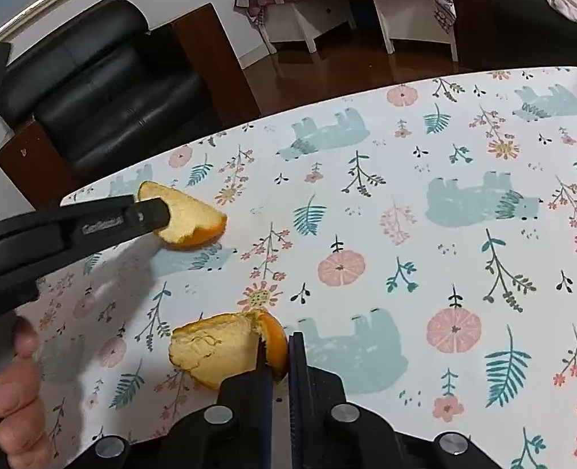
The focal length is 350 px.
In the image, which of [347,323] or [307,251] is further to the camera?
[307,251]

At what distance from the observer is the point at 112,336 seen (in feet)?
0.616

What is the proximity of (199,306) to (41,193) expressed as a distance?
1054 mm

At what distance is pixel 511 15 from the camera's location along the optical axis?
0.871 metres

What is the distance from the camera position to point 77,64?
48.27 inches

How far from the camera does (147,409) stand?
14.7 centimetres

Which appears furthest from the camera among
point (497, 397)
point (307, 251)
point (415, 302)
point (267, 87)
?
point (267, 87)

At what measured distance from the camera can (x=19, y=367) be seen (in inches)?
3.91

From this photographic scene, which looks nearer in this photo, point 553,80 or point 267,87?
point 553,80

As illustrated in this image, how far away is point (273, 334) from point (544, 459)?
10.9cm

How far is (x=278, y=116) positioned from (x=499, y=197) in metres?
0.177

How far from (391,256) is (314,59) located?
6.200 ft

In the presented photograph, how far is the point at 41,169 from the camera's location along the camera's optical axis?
88.7 centimetres

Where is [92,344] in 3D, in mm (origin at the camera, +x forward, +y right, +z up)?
(189, -124, -68)

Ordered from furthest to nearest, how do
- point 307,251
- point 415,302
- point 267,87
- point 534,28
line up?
point 267,87 > point 534,28 > point 307,251 > point 415,302

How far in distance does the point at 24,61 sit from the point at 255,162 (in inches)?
63.93

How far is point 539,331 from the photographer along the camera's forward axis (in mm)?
111

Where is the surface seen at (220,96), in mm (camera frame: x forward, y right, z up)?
(1228, -248, 519)

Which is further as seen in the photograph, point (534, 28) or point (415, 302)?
point (534, 28)

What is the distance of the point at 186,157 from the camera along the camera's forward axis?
0.280 metres

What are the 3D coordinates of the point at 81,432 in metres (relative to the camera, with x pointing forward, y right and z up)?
(0.146, -0.115, -0.108)

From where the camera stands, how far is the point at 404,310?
14.2cm

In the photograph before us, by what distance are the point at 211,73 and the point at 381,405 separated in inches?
49.81
